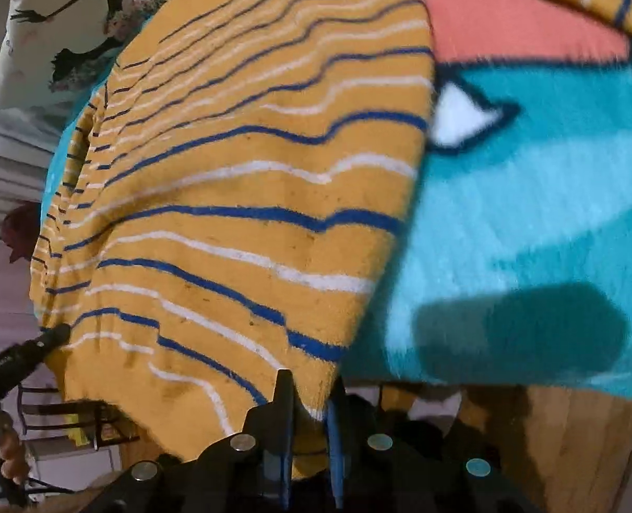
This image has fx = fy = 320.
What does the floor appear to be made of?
The floor appears to be made of wood or a wood-look material.

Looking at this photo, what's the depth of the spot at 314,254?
120 mm.

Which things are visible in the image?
A striped piece of cloth, a teal blanket, a dark chair, a wooden-looking floor and a black gripper are visible.

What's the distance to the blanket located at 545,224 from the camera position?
97 mm.

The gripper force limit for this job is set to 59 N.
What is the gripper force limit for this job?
The gripper force limit is 59 N.

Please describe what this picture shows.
A black gripper is at the lower edge of a mustard-yellow cloth with blue and white stripes, which lies over a teal fleecy covering in an indoor room.

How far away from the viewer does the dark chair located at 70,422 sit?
1277 mm.

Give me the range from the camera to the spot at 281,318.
123 mm.

